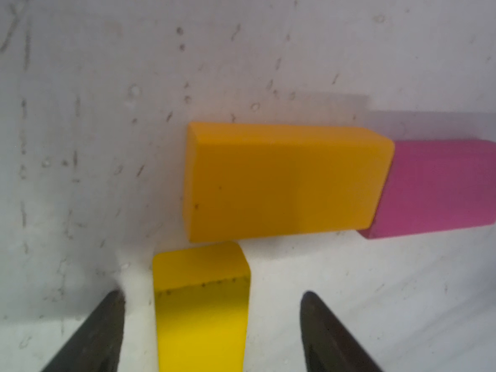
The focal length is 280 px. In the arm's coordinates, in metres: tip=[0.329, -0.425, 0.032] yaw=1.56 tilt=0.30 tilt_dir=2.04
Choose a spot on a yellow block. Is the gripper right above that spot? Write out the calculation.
Yellow block: pixel (200, 335)
Going straight down, the gripper lands at: (215, 307)
Offset right in the picture ≈ -0.007 m
Offset up in the picture ≈ -0.002 m
Picture right, in the arm's axes = (cos(yaw), sin(yaw)) = (cos(1.56), sin(1.56)) = (0.011, 1.000)
Picture up, in the arm's axes = (-sin(yaw), cos(yaw)) = (-1.000, 0.011)
Move = offset right × picture right + offset up × picture up = -0.007 × (0.011, 1.000) + (-0.002) × (-1.000, 0.011) = (0.002, -0.007) m
Target = tip + move = (0.329, -0.425) + (0.002, -0.007) = (0.331, -0.432) m
Distance to move = √(0.002² + (-0.007)²) = 0.007 m
Lined up (within 0.02 m)? 0.007 < 0.02, so yes
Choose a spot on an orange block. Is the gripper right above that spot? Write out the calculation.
Orange block: pixel (282, 183)
Going straight down, the gripper lands at: (215, 307)
Offset right in the picture ≈ 0.017 m
Offset up in the picture ≈ 0.045 m
Picture right, in the arm's axes = (cos(yaw), sin(yaw)) = (cos(1.56), sin(1.56)) = (0.011, 1.000)
Picture up, in the arm's axes = (-sin(yaw), cos(yaw)) = (-1.000, 0.011)
Move = offset right × picture right + offset up × picture up = 0.017 × (0.011, 1.000) + 0.045 × (-1.000, 0.011) = (-0.045, 0.017) m
Target = tip + move = (0.329, -0.425) + (-0.045, 0.017) = (0.284, -0.408) m
Distance to move = √((-0.045)² + 0.017²) = 0.048 m
Lined up (within 0.02 m)? 0.048 ≥ 0.02, so no
